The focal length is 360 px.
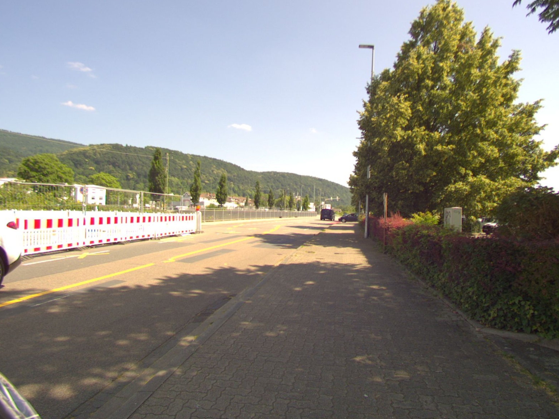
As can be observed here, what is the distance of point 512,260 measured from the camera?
4.11 metres

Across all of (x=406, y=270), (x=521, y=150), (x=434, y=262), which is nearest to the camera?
(x=434, y=262)

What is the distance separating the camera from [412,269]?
8.66 metres

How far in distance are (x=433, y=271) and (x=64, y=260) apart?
8.73 meters

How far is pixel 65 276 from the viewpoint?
7.29 m

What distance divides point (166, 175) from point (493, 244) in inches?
1133

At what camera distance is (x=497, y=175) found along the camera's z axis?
1528 centimetres

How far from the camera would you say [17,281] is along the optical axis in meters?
5.87

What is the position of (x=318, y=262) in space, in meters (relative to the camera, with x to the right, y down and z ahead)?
(1.11, 1.49, 10.23)

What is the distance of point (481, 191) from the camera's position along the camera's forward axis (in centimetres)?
1358

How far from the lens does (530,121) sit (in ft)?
53.8

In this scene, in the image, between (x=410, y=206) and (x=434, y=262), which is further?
(x=410, y=206)

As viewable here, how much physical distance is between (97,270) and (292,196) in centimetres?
7037

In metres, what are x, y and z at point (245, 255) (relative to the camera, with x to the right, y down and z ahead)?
(-1.11, 1.47, 11.68)

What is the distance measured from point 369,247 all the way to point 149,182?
21409 millimetres

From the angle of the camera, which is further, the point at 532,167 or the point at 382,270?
the point at 532,167

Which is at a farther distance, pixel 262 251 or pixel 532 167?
pixel 532 167

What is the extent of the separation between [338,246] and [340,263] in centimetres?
504

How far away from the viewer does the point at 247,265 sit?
392 inches

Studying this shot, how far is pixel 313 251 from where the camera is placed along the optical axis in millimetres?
12920

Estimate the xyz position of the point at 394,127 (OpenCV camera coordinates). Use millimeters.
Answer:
(4517, -3116, 13971)

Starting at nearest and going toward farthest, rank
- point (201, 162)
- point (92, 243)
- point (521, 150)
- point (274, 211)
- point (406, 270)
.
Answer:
1. point (406, 270)
2. point (92, 243)
3. point (521, 150)
4. point (201, 162)
5. point (274, 211)

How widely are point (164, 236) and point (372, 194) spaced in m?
9.88
